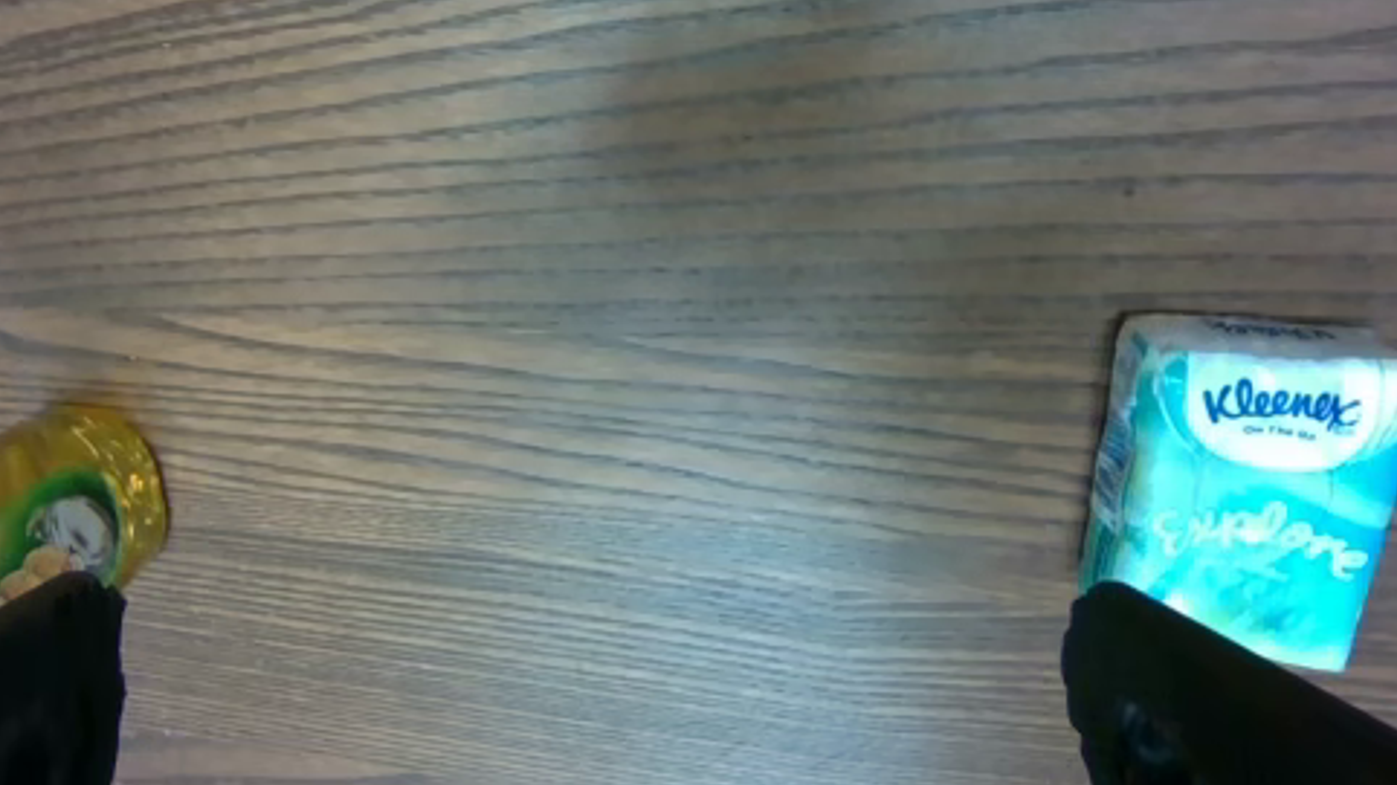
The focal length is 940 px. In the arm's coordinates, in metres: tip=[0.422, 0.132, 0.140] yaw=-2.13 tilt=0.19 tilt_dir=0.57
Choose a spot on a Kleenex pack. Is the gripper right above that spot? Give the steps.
Kleenex pack: pixel (1259, 430)
Where the gripper would land: (722, 226)
Offset right in the picture ≈ 0.111 m
Offset up in the picture ≈ -0.026 m
Picture right, in the arm's axes = (cos(yaw), sin(yaw)) = (cos(-2.13), sin(-2.13)) = (-0.531, -0.848)
Picture up, in the arm's axes = (-sin(yaw), cos(yaw)) = (0.848, -0.531)
Move = offset right × picture right + offset up × picture up = 0.111 × (-0.531, -0.848) + (-0.026) × (0.848, -0.531) = (-0.081, -0.080) m
Target = tip + move = (0.422, 0.132) + (-0.081, -0.080) = (0.341, 0.052) m
Length of the move = √((-0.081)² + (-0.080)²) = 0.114 m
Lined up (within 0.02 m)? 0.114 ≥ 0.02, so no
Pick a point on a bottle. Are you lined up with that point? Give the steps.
Bottle: pixel (42, 505)
Where the gripper would land: (722, 226)
Offset right in the picture ≈ -0.177 m
Offset up in the picture ≈ -0.078 m
Picture right, in the arm's axes = (cos(yaw), sin(yaw)) = (cos(-2.13), sin(-2.13)) = (-0.531, -0.848)
Picture up, in the arm's axes = (-sin(yaw), cos(yaw)) = (0.848, -0.531)
Move = offset right × picture right + offset up × picture up = -0.177 × (-0.531, -0.848) + (-0.078) × (0.848, -0.531) = (0.028, 0.192) m
Target = tip + move = (0.422, 0.132) + (0.028, 0.192) = (0.450, 0.324) m
Length of the move = √(0.028² + 0.192²) = 0.194 m
Lined up (within 0.02 m)? 0.194 ≥ 0.02, so no
